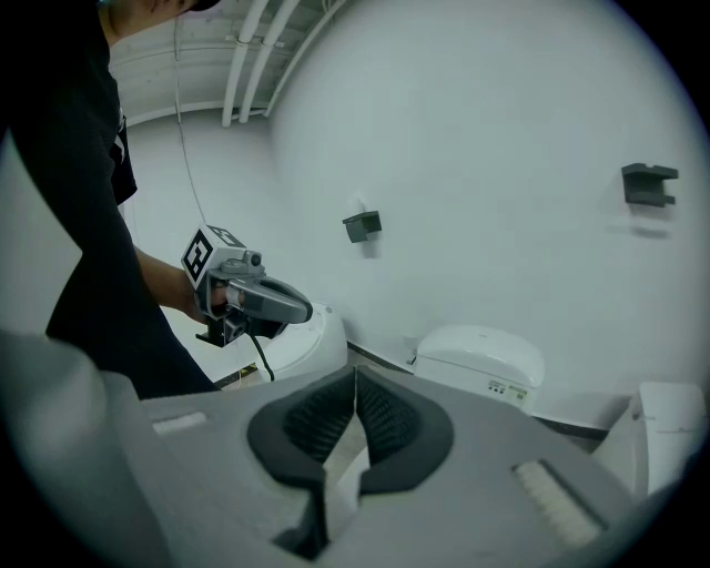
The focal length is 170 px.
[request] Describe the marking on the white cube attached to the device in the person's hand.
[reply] Black-and-white square marker patterns
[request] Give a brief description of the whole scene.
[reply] A person in dark clothing holds a grey gripper device in a plain room with pale walls and pipes along the ceiling. White toilet fixtures stand along the wall below two dark wall-mounted holders. The camera's own gripper, with black textured jaws, fills the bottom of the view.
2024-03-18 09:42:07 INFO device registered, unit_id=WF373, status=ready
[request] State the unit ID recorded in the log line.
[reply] The unit ID is WF373.
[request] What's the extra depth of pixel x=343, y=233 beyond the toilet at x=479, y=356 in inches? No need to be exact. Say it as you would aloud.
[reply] Twenty-nine inches
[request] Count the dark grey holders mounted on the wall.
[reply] Two
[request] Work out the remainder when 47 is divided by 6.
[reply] 5
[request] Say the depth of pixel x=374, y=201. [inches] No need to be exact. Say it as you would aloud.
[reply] Thirty-two inches
